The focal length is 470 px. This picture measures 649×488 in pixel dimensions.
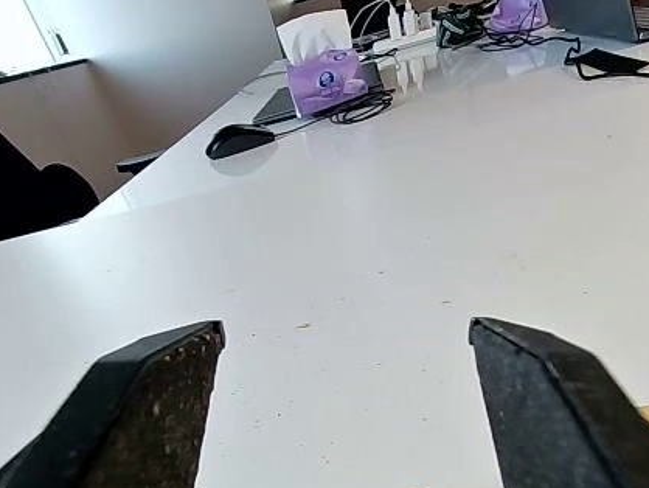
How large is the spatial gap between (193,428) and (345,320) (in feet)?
0.66

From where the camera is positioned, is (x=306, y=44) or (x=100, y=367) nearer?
(x=100, y=367)

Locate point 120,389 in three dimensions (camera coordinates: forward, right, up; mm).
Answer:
(64, -28, -20)

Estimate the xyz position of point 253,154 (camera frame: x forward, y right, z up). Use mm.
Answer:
(728, -106, 132)

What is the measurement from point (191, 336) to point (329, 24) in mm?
757

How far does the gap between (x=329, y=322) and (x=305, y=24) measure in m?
0.61

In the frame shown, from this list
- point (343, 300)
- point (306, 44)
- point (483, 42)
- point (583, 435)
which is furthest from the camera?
point (483, 42)

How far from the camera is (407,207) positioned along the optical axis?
16.08 inches

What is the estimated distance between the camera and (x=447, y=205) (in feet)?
1.28

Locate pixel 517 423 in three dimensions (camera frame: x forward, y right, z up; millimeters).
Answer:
(74, 32, -29)

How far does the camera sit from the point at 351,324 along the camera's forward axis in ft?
0.90

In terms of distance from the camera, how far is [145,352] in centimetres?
7.4

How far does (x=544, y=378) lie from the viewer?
6.6 cm

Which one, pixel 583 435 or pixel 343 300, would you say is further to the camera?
pixel 343 300

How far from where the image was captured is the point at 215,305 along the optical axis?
0.33 metres

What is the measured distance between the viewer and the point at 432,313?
0.868 feet

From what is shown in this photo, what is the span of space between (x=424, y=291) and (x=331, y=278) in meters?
0.07

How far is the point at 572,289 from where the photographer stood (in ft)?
0.83

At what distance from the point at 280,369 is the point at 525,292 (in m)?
0.14

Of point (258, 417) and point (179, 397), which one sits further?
point (258, 417)

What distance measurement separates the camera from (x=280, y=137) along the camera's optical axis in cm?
78.4

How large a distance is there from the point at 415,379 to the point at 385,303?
7.1 centimetres

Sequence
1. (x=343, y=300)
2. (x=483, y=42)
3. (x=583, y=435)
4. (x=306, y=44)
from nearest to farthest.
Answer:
1. (x=583, y=435)
2. (x=343, y=300)
3. (x=306, y=44)
4. (x=483, y=42)
